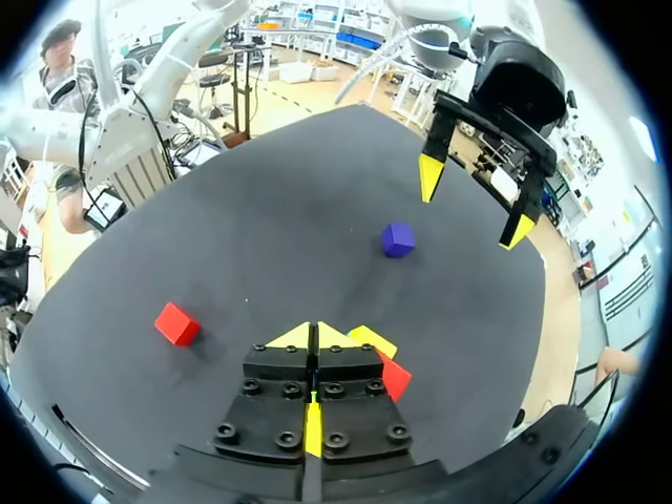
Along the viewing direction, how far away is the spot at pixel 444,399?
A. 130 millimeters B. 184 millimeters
B.
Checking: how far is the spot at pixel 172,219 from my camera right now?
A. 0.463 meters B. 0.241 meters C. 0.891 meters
B.
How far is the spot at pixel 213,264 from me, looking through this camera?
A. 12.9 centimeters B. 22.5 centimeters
B.
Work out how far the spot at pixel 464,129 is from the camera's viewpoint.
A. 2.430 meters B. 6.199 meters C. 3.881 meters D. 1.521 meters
A.
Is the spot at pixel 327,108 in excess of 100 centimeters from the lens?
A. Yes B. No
A.
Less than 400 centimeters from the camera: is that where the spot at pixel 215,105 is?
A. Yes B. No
A.
